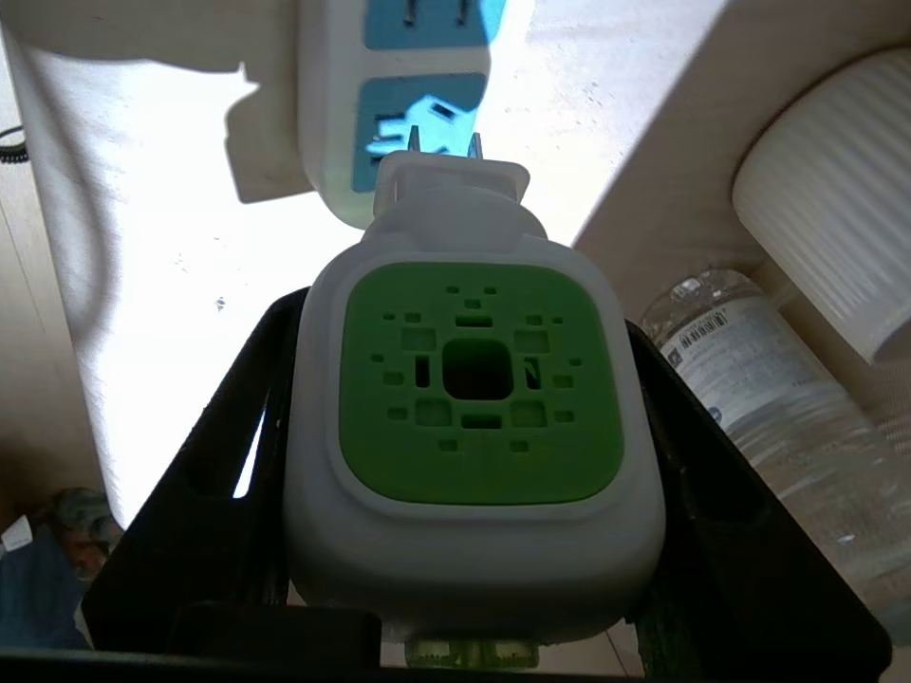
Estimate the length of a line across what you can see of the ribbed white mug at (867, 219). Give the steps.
Physical size ~ 11.6 cm
Endpoints: (867, 57), (867, 359)
Apparent size = 359 - 57 = 302 px
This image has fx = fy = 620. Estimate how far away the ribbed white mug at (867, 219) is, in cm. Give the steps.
Depth = focal length * physical size / apparent size = 620 * 11.6 / 302 = 23.8 cm
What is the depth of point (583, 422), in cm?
7.9
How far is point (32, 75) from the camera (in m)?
0.16
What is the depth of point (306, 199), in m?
0.21
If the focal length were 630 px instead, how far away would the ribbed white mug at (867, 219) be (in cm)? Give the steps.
Depth = focal length * physical size / apparent size = 630 * 11.6 / 302 = 24.2 cm
